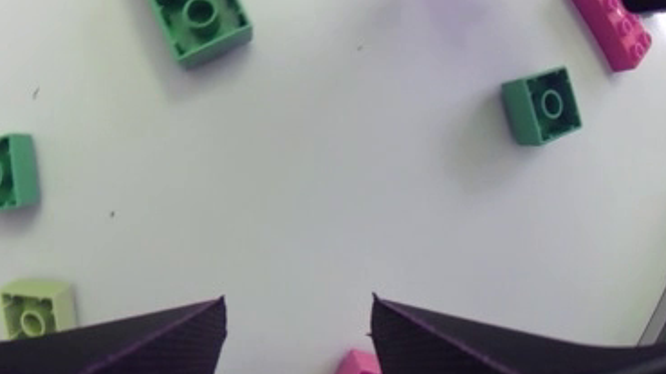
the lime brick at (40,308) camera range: 141 mm
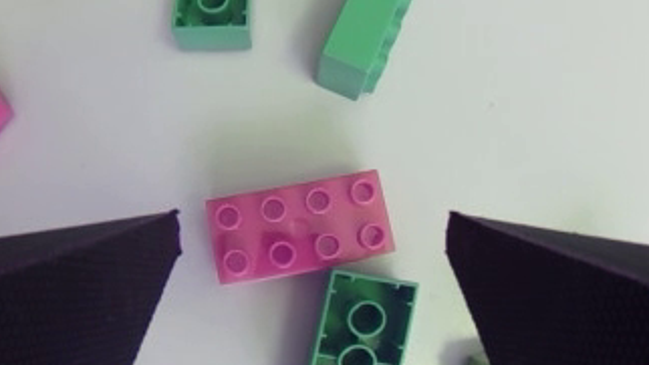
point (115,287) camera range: 80 mm
